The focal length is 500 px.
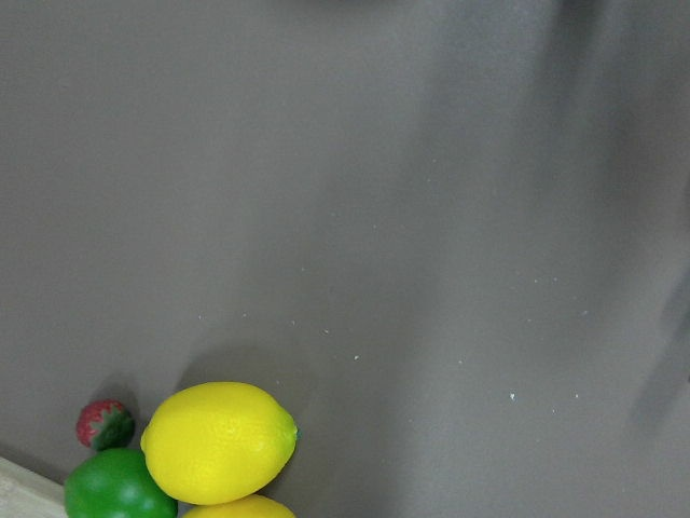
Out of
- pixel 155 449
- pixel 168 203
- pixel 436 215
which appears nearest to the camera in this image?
pixel 155 449

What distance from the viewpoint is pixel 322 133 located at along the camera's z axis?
0.318 meters

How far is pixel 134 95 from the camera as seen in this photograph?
0.336 metres

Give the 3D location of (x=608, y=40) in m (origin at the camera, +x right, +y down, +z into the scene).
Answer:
(0.154, -0.127, 0.292)

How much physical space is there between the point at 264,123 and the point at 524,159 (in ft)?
0.538

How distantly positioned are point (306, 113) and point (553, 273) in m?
0.182

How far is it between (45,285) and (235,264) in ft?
0.458

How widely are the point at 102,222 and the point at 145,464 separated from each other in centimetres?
16.1

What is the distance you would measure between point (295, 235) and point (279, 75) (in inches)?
4.10

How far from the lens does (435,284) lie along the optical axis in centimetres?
30.9

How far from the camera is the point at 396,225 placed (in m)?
0.312

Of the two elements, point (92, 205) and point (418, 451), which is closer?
point (418, 451)

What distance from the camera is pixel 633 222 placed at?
29.1 centimetres

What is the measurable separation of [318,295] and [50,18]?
269 millimetres

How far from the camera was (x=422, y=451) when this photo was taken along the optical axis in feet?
1.020

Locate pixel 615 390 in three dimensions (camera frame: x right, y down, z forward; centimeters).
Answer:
(15.9, 7.8, 29.4)

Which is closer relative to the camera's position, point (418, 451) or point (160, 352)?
point (418, 451)

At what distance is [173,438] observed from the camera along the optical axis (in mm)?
272

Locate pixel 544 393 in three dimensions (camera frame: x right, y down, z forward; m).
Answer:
(0.119, 0.082, 0.300)

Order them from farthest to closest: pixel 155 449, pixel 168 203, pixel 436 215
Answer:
pixel 168 203 → pixel 436 215 → pixel 155 449

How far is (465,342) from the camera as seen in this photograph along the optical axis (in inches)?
12.06

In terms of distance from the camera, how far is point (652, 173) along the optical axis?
11.39 inches

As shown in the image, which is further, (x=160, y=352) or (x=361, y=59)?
(x=160, y=352)
